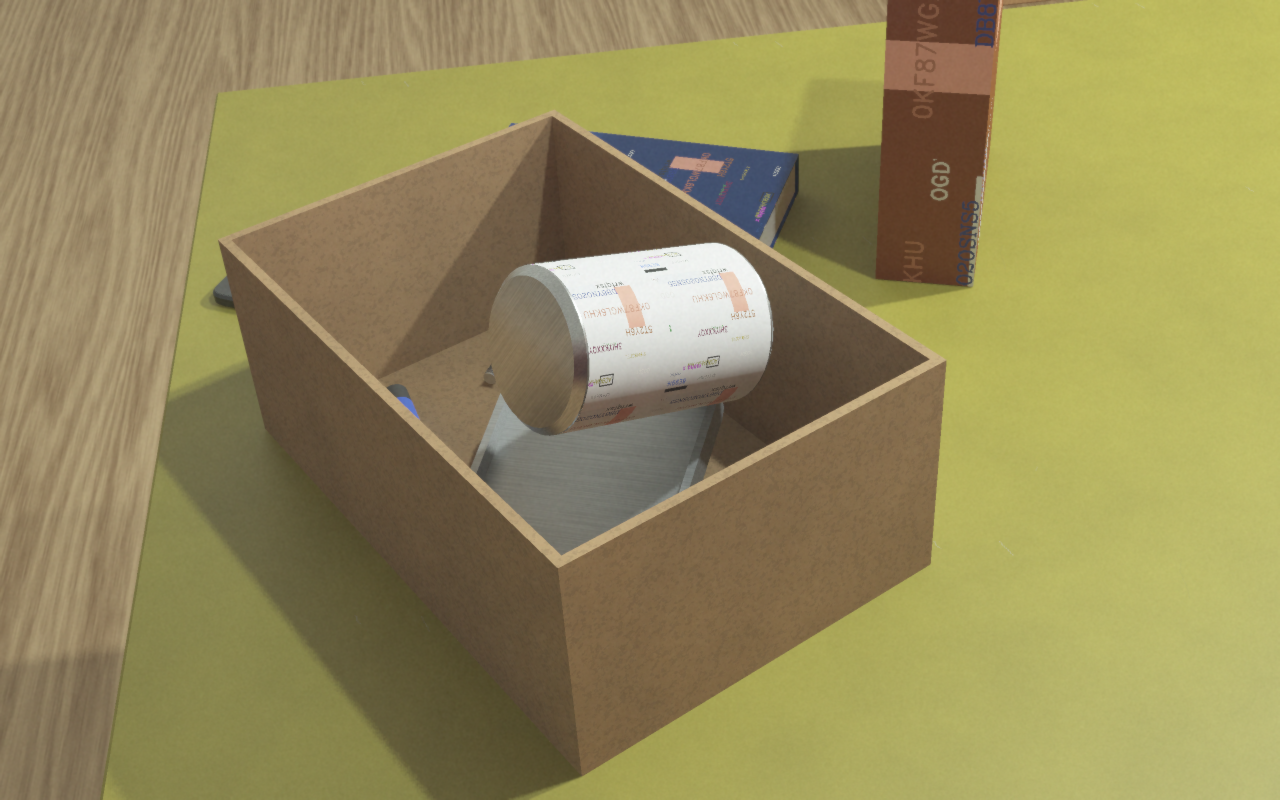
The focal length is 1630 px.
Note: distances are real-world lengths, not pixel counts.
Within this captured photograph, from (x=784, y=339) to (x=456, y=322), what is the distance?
8.55 inches

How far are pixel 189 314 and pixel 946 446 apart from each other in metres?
0.450

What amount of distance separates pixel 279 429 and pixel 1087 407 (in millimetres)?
423

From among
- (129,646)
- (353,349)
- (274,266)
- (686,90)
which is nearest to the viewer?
(129,646)

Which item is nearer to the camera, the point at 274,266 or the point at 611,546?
the point at 611,546

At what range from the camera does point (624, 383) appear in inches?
27.02

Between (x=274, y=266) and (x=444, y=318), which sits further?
(x=444, y=318)

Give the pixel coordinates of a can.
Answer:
[628,336]

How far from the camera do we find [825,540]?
704 mm

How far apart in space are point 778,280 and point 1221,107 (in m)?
0.485

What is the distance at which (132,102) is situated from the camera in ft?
9.093

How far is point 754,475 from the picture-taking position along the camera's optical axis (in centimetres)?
65.1

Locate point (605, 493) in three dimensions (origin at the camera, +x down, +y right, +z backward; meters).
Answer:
(0.044, -0.016, -0.772)

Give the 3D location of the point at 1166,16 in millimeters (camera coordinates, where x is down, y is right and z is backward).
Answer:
(-284, 390, -1208)

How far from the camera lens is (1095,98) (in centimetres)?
111.5

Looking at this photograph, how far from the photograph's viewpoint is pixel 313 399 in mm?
778

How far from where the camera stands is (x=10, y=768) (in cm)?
163.2

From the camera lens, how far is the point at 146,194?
2.523 m
